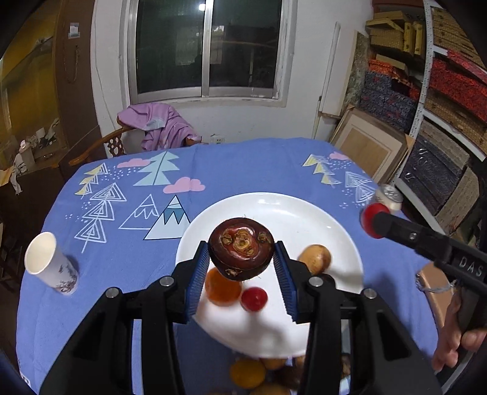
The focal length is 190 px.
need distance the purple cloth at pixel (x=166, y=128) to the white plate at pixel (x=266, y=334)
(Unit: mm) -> 969
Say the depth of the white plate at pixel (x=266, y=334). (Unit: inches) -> 6.9
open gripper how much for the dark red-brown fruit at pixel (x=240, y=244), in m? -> 0.041
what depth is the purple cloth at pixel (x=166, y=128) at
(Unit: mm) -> 872
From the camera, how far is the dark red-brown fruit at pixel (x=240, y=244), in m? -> 0.110
